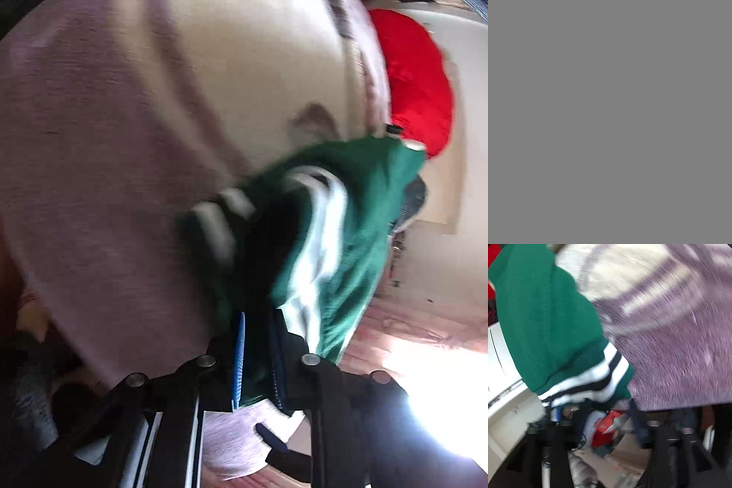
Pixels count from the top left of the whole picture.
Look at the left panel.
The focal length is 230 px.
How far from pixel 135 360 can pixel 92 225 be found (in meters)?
0.10

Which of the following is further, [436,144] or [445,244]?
[445,244]

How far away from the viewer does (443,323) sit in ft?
3.73

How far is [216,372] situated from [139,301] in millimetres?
83

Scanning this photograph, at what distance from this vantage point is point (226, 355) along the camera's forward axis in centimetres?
8.8

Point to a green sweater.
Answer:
(360, 226)

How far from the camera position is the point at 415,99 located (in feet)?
2.17

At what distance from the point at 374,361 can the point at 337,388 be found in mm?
1491

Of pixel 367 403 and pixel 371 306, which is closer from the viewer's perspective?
pixel 367 403

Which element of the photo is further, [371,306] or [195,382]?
[371,306]

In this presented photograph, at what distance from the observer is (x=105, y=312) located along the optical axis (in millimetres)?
119

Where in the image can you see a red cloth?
(420, 83)

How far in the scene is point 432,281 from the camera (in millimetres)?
1480

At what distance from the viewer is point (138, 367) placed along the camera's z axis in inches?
5.53

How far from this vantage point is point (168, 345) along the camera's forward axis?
0.16 meters

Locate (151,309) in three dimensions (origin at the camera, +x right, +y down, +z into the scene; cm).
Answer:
(-6.3, 4.4, 14.4)

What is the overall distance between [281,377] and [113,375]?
0.13 meters

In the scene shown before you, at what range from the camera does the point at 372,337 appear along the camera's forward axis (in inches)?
50.35

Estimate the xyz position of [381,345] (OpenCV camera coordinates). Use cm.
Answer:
(89.6, 65.6, 121.5)
